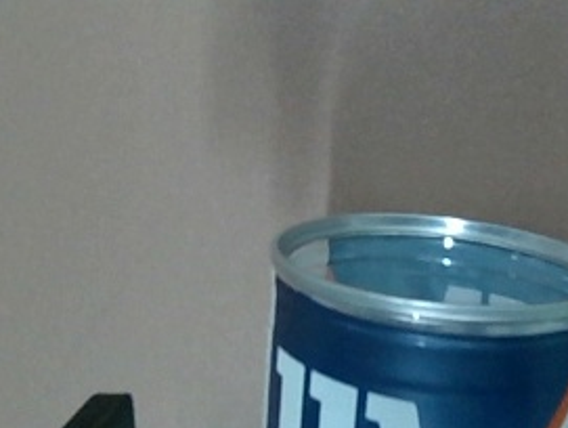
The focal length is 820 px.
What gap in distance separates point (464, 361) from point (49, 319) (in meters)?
0.143

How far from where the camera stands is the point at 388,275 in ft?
0.682

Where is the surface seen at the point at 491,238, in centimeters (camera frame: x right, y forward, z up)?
(5.4, 21.0, -0.7)

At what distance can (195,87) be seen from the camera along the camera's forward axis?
0.225 m

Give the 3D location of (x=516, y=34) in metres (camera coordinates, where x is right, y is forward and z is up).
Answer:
(0.060, 0.201, 0.046)

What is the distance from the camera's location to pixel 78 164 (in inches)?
9.36

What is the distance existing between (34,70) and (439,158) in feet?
0.374

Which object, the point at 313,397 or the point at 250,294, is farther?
the point at 250,294

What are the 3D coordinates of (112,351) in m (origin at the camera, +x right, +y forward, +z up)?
(-0.048, 0.247, -0.038)

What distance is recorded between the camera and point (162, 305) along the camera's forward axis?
0.240 meters

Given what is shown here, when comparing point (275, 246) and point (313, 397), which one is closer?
point (313, 397)

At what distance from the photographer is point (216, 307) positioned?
23.7 centimetres

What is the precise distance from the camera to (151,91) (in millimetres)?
228

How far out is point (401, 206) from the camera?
8.58 inches

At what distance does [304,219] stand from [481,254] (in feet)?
0.161

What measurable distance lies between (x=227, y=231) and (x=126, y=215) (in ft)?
0.095

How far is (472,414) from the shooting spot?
147 millimetres

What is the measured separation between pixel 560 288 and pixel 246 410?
96 millimetres

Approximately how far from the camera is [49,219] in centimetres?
24.3

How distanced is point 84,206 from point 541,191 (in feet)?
0.415
